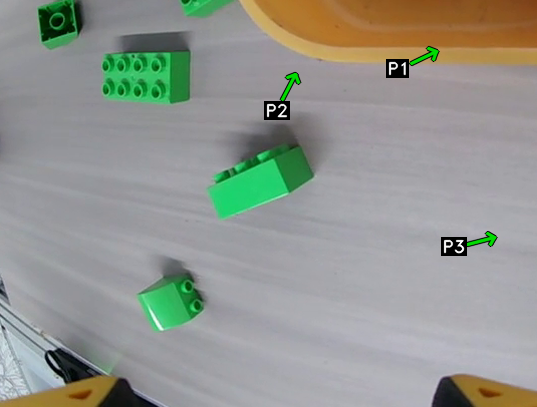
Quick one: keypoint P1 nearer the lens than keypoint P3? yes
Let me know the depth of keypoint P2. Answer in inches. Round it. 9
